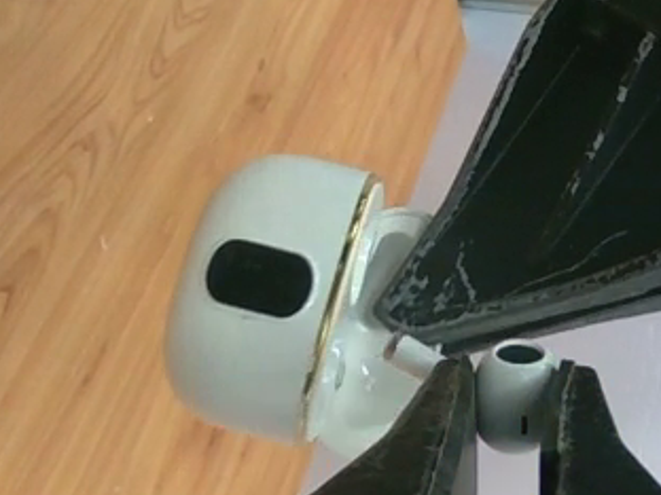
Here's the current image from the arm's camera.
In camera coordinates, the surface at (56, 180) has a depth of 0.414 m.
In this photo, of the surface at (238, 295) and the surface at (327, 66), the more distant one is the surface at (327, 66).
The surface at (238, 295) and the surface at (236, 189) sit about 0.021 m from each other.
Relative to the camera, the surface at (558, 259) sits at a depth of 0.172 m.
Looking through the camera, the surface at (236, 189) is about 0.175 m away.
